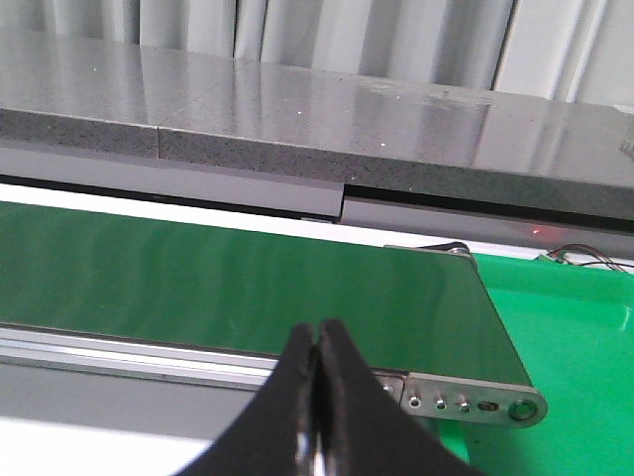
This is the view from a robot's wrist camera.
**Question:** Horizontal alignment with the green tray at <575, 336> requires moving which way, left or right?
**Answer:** right

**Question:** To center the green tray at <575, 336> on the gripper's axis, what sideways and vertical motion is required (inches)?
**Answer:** right by 9.3 inches / down by 7.2 inches

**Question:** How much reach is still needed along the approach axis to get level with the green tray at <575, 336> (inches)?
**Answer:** about 11.5 inches

